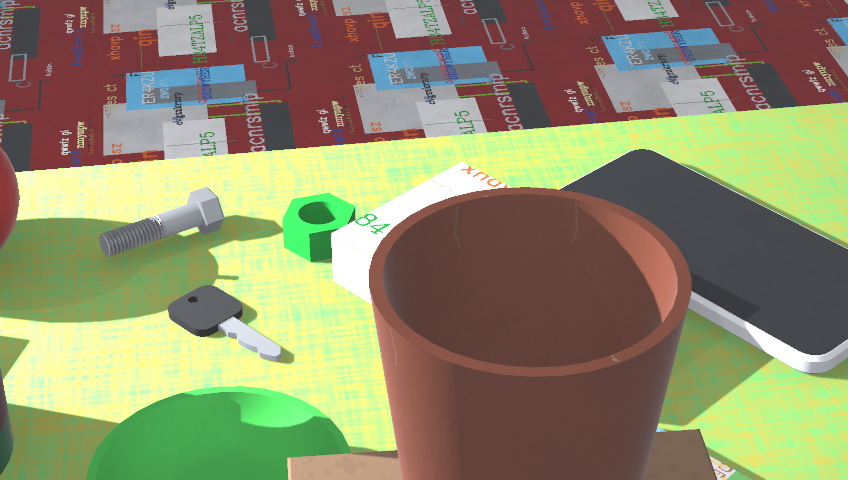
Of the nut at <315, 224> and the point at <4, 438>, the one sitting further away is the nut at <315, 224>.
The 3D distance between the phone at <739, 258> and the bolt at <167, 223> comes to 22.2 centimeters.
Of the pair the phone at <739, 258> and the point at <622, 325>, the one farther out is the phone at <739, 258>.
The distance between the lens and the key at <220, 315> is 62.7 centimeters.
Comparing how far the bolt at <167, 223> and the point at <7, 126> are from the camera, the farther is the point at <7, 126>.
